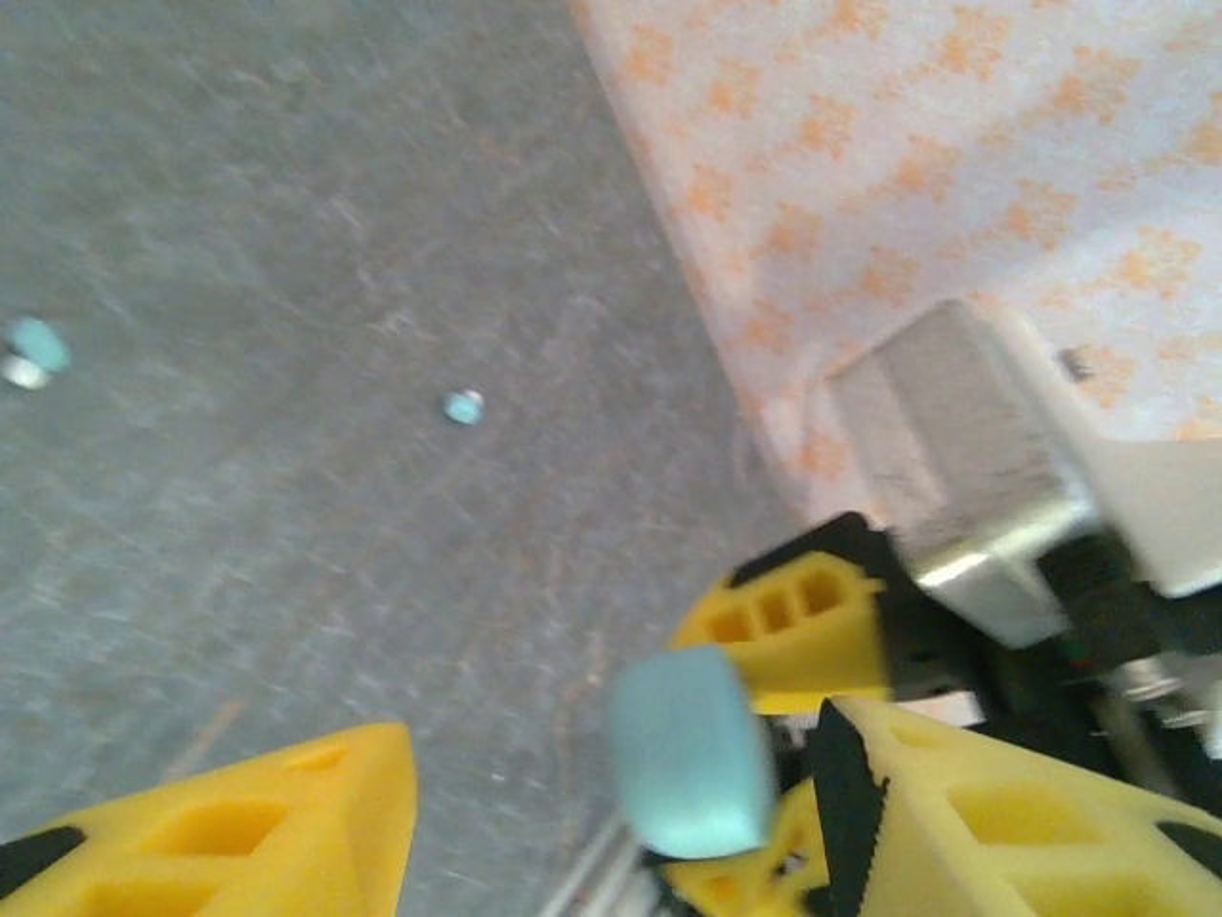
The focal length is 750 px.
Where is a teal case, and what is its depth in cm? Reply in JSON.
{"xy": [692, 749], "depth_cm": 14.0}
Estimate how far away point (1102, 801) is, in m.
0.066
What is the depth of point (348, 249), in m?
0.430
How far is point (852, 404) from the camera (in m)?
0.117
